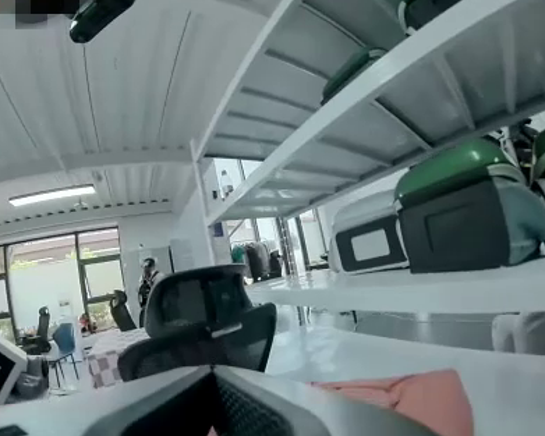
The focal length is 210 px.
Is it the spot at pixel (216, 116) or the spot at pixel (149, 226) that's closer to the camera?
spot at pixel (216, 116)
How much is the distance from the spot at pixel (127, 199) to the spot at pixel (128, 224) (m)? No need to be exact.
0.5
What's the front-to-back distance from the spot at pixel (386, 114) to the spot at pixel (261, 244), relative to the camera (m)? No need to be exact.
4.1
distance camera the spot at pixel (127, 199)
Give it in m. No need to be exact.
3.4
How much distance separates the camera from the spot at pixel (126, 215) (m)? No need to be exact.
3.5
